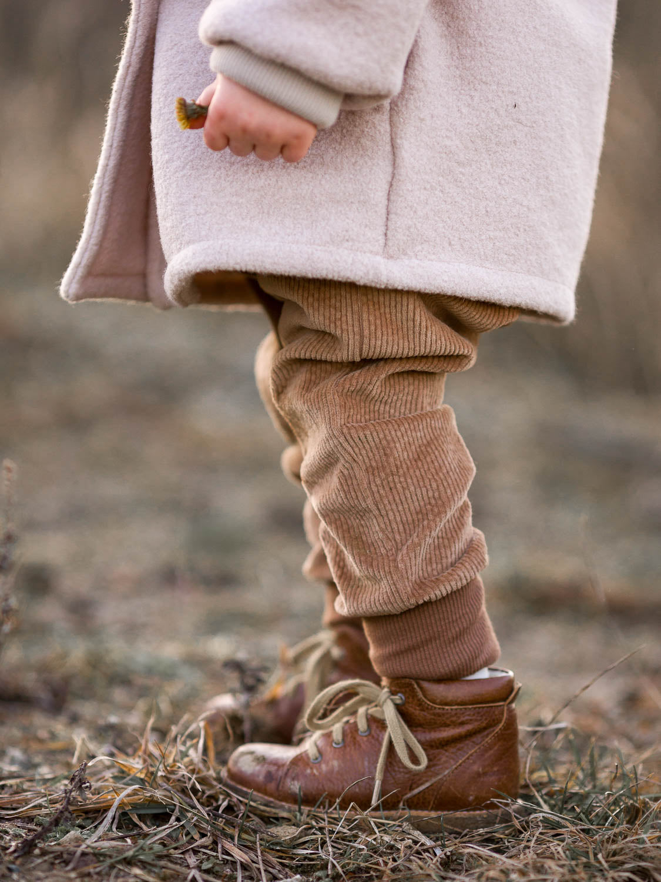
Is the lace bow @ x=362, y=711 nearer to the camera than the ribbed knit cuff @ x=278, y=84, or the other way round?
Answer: That would be the ribbed knit cuff.
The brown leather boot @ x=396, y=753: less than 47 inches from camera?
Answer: yes
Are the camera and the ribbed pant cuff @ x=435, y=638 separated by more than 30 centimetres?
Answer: yes
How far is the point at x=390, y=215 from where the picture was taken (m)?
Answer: Somewhere near 0.652 metres.
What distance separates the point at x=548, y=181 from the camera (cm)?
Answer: 68.7 centimetres or so.
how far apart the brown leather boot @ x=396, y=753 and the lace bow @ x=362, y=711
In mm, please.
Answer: It's about 33 millimetres.
